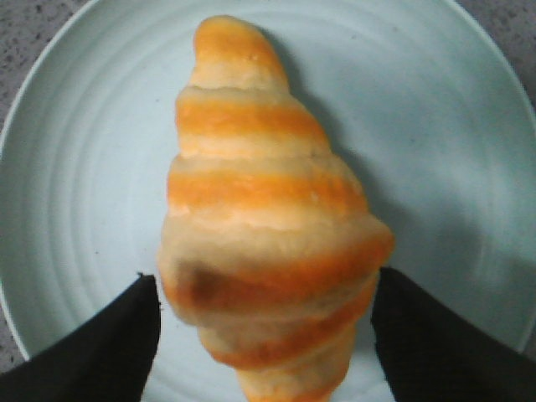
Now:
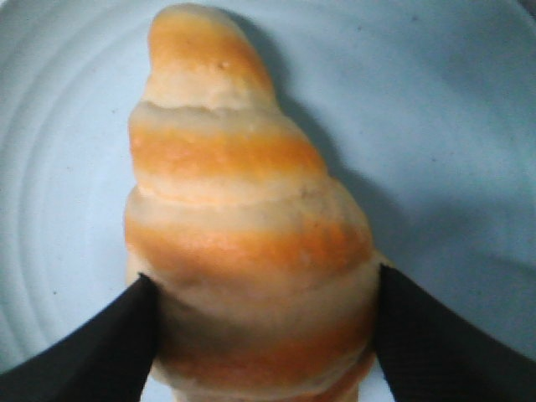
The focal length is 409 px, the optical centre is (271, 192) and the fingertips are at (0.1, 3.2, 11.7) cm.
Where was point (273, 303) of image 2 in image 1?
[289, 231]
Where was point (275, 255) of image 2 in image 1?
[292, 193]
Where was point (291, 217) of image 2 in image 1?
[304, 168]
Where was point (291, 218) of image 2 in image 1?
[304, 168]
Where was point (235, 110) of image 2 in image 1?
[262, 89]
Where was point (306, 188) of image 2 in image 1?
[315, 151]
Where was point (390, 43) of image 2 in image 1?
[377, 48]
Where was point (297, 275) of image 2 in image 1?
[308, 210]
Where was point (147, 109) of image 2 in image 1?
[193, 90]
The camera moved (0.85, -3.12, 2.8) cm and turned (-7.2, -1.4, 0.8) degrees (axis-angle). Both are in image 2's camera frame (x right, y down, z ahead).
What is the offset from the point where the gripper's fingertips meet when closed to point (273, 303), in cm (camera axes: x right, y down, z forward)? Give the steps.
Same point in image 1: (289, 231)
Lens distortion: small
With the camera's turn undone = (289, 231) rotated by (7.2, 1.4, -0.8) degrees = (299, 179)
Disparity in y = 179 − 303 = -124 px
Pixels from centre = 179 − 192 = -13 px
Depth = (focal length × move down − pixels from centre × move ahead) / disparity = (409 × (-3.12) − (-13) × 2.8) / (-124) = (-1276.08 − (-36.4)) / (-124) = -1239.68 / (-124) = 10.0 cm
Right of the camera = (x − centre x) × depth / focal length = (273 − 271) × 10.0 / 409 = 0.0 cm
Down from the camera = (y − centre y) × depth / focal length = (303 − 192) × 10.0 / 409 = 2.7 cm
From the fingertips = (right, down, depth) − fingertips = (0.0, 2.7, 10.0) − (0.1, 3.2, 11.7) = (-0.1, -0.5, -1.7) cm
Would the fingertips close on that exact spot? maybe
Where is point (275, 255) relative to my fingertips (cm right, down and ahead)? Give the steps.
Same point in image 1: (292, 193)
Lens distortion: small
With the camera's turn undone = (292, 193) rotated by (7.2, 1.4, -0.8) degrees = (302, 141)
Disparity in y = 141 − 255 = -114 px
Pixels from centre = 141 − 192 = -51 px
Depth = (focal length × move down − pixels from centre × move ahead) / disparity = (409 × (-3.12) − (-51) × 2.8) / (-114) = (-1276.08 − (-142.8)) / (-114) = -1133.28 / (-114) = 9.9 cm
Right of the camera = (x − centre x) × depth / focal length = (275 − 271) × 9.9 / 409 = 0.1 cm
Down from the camera = (y − centre y) × depth / focal length = (255 − 192) × 9.9 / 409 = 1.5 cm
From the fingertips = (right, down, depth) − fingertips = (0.1, 1.5, 9.9) − (0.1, 3.2, 11.7) = (0.0, -1.7, -1.8) cm
Would the fingertips close on that exact spot? no
